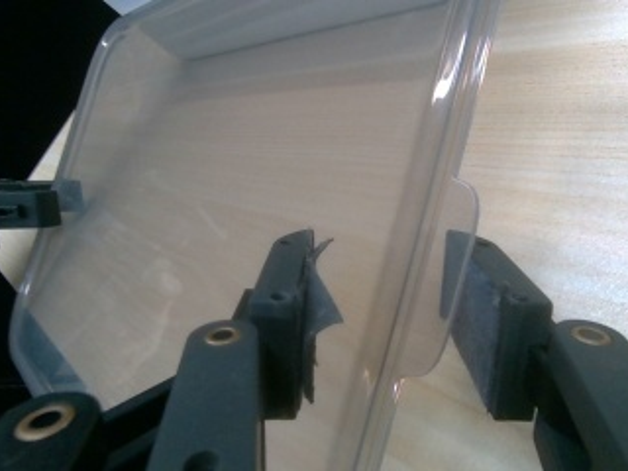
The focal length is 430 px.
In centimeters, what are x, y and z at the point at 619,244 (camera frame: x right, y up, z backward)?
(7.9, -0.2, -10.6)

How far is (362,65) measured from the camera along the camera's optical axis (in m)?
0.193

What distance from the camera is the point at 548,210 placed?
0.397ft

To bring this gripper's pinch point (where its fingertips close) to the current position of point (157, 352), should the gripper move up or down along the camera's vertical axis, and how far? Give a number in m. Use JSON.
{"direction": "down", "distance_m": 0.046}

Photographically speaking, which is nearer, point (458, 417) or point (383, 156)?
point (458, 417)

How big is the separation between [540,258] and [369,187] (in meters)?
0.065

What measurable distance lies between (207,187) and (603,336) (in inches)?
7.91

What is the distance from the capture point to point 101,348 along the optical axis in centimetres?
22.5

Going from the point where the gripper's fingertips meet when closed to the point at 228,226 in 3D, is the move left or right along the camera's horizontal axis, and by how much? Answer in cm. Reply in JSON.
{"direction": "left", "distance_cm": 5.6}

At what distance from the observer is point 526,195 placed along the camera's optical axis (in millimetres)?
127

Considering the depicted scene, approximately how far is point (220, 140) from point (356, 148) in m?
0.102

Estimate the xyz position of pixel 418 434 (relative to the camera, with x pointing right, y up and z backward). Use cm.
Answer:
(2.3, -4.4, -9.2)

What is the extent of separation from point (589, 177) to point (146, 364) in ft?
0.620

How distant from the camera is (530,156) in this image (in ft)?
0.434

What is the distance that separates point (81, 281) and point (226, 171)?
123mm

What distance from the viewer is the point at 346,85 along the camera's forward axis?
0.640ft

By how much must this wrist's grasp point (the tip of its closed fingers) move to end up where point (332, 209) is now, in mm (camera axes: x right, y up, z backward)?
(-8, 17, -55)

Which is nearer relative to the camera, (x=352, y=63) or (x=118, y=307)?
(x=352, y=63)

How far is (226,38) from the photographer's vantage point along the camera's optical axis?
27.3 centimetres

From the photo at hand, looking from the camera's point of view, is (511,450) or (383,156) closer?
(511,450)

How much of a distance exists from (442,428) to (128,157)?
0.959 ft

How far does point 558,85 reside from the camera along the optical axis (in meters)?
0.137

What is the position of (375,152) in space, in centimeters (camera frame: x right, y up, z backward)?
(2.4, 3.3, -16.5)

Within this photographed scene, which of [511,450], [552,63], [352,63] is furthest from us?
[352,63]

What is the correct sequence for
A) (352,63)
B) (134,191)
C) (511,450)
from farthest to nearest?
(134,191) → (352,63) → (511,450)

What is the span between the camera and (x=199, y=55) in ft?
1.025

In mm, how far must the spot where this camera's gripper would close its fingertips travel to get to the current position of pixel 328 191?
66
